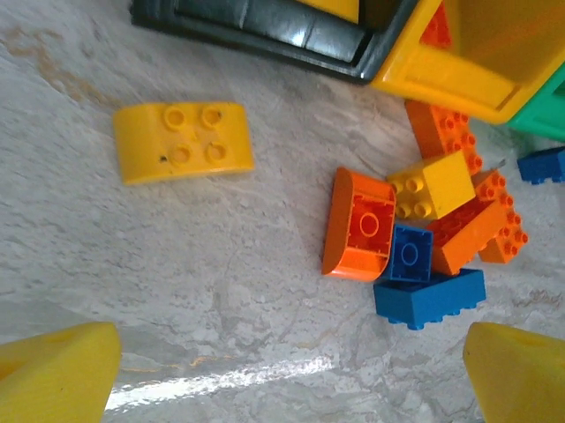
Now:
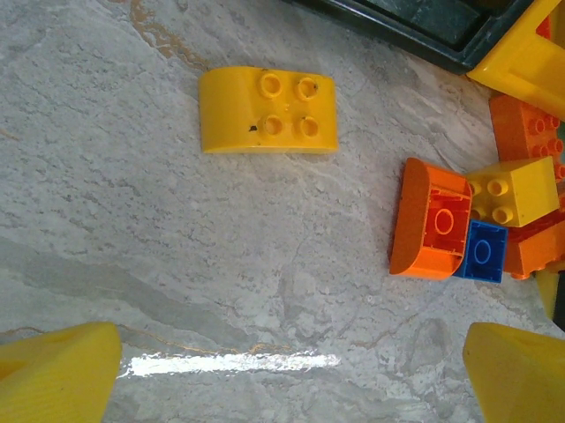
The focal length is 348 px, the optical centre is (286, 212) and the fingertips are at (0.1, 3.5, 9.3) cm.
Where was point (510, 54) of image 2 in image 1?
[403, 64]
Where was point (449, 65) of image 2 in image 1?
[351, 79]
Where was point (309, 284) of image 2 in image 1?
[244, 295]
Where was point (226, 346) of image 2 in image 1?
[166, 363]
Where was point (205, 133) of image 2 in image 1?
[123, 167]
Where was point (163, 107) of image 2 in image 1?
[79, 147]
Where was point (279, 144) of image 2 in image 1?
[191, 170]
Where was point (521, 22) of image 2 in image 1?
[404, 36]
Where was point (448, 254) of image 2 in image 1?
[374, 254]
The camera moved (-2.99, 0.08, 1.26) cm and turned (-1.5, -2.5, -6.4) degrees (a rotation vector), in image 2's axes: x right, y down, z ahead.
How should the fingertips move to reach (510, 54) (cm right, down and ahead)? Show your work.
In image 1: (403, 64)
Lens distortion: small
Corrected for the turn = (403, 64) rotated by (1.5, 2.5, 6.4) degrees = (438, 66)
Shift in x = 438 - 510 = -72 px
Pixels from centre = 438 - 286 = 152 px
Depth = (focal length · move right - pixels from centre · move ahead) / shift = (348 · (-2.99) - 152 · 1.26) / (-72) = (-1040.52 - 191.52) / (-72) = -1232.04 / (-72) = 17.1 cm
Right of the camera ≈ 11.2 cm
Down from the camera ≈ -7.9 cm
From the fingertips = (right, down, depth) - fingertips = (11.2, -7.9, 17.1) - (0.1, 3.5, 9.3) = (11.1, -11.4, 7.8) cm
Is that point where the fingertips would close? no
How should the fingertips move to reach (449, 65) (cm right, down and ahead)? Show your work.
In image 1: (351, 79)
Lens distortion: small
Corrected for the turn = (351, 79) rotated by (1.5, 2.5, 6.4) degrees = (383, 76)
Shift in x = 383 - 449 = -66 px
Pixels from centre = 383 - 286 = 97 px
Depth = (focal length · move right - pixels from centre · move ahead) / shift = (348 · (-2.99) - 97 · 1.26) / (-66) = (-1040.52 - 122.22) / (-66) = -1162.74 / (-66) = 17.6 cm
Right of the camera ≈ 8.4 cm
Down from the camera ≈ -7.5 cm
From the fingertips = (right, down, depth) - fingertips = (8.4, -7.5, 17.6) - (0.1, 3.5, 9.3) = (8.3, -11.0, 8.3) cm
Is that point where the fingertips would close? no
